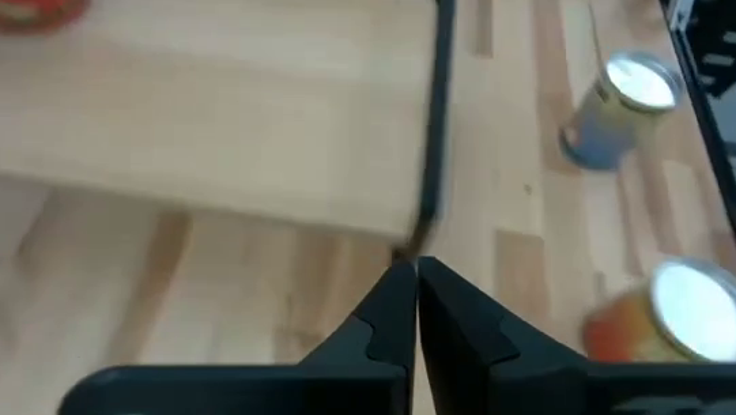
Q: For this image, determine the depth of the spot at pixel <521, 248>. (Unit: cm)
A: 40
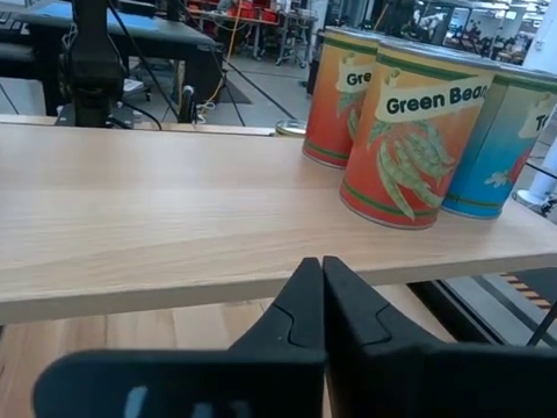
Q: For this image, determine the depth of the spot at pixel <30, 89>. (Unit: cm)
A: 89
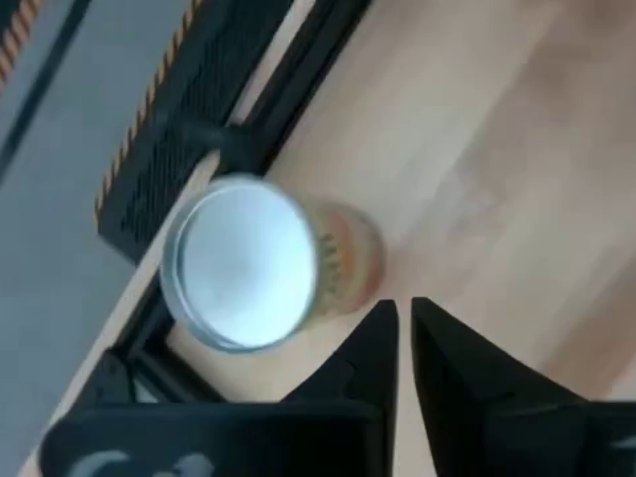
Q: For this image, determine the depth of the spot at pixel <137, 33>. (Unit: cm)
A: 127
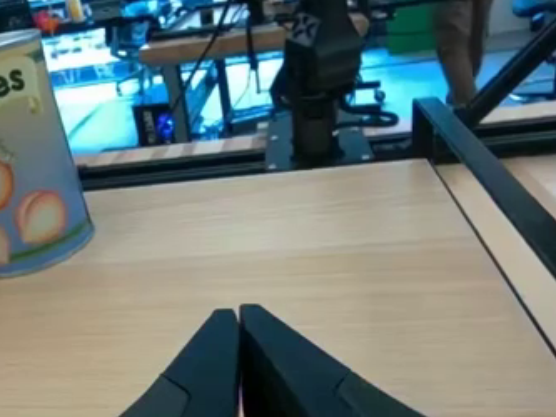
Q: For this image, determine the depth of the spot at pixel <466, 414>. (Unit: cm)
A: 15
